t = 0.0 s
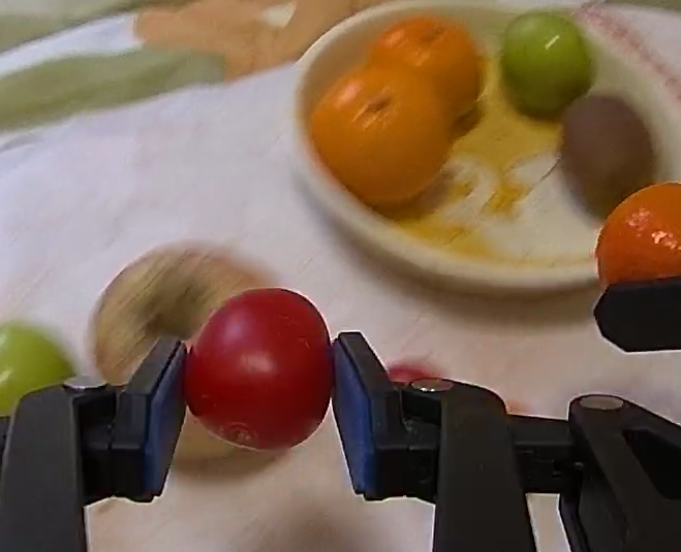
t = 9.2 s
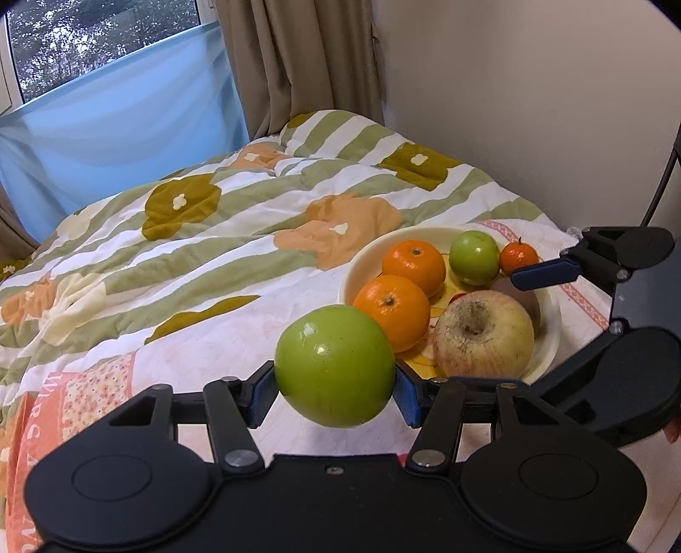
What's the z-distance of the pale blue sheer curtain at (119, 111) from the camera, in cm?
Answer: 91.4 cm
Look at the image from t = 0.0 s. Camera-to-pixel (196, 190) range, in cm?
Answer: 35.9 cm
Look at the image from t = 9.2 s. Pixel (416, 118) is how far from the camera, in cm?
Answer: 115.1 cm
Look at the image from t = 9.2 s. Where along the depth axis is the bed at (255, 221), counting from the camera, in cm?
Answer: 72.4 cm
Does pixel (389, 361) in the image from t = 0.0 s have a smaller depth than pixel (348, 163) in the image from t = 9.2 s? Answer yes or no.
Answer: yes
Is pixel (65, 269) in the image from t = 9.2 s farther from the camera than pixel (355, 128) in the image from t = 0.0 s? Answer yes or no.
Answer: yes
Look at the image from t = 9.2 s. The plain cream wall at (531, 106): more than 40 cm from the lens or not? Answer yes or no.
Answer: yes
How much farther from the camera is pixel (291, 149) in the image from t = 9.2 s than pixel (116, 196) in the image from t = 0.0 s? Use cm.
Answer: 69.6 cm
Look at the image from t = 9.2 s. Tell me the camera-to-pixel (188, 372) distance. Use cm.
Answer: 26.8 cm
